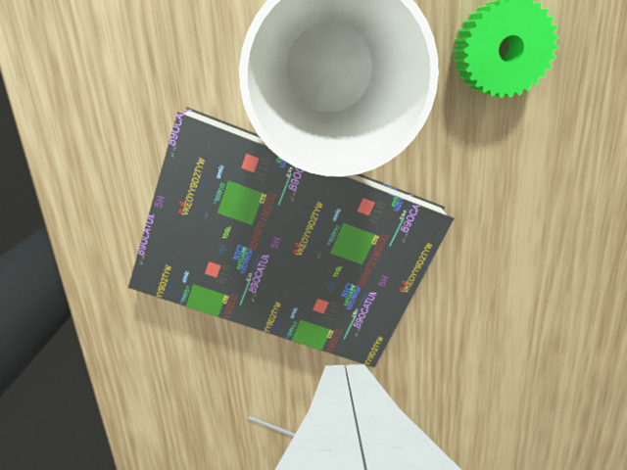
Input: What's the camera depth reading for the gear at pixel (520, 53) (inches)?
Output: 10.0 inches.
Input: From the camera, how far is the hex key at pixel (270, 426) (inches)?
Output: 14.5 inches.
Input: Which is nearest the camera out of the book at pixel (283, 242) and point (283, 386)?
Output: The book at pixel (283, 242).
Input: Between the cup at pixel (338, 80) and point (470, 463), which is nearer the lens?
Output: The cup at pixel (338, 80).
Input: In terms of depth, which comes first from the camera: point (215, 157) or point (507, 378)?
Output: Point (215, 157).
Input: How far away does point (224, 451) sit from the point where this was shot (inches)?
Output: 15.0 inches.
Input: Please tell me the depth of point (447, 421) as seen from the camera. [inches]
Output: 14.7 inches.
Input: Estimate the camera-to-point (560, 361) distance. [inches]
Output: 13.9 inches.
